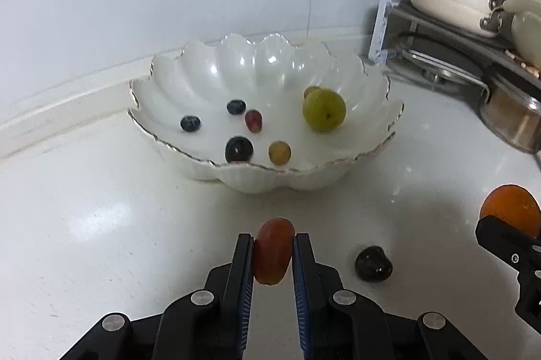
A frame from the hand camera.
Rotate this image 180 degrees: would the small red oblong fruit near (271, 257) then appear lower than the green round fruit near (324, 109)? No
If the orange near (510, 204) and the green round fruit near (324, 109) swapped places, which way would the orange near (510, 204) have to move across the image, right or left? Left
Would the orange near (510, 204) have a smaller row number than the green round fruit near (324, 109) in an image array where row 0 is the top? No
If a tape measure were stretched from the orange near (510, 204) to the green round fruit near (324, 109), which way would it unroll in the image, right or left? Left
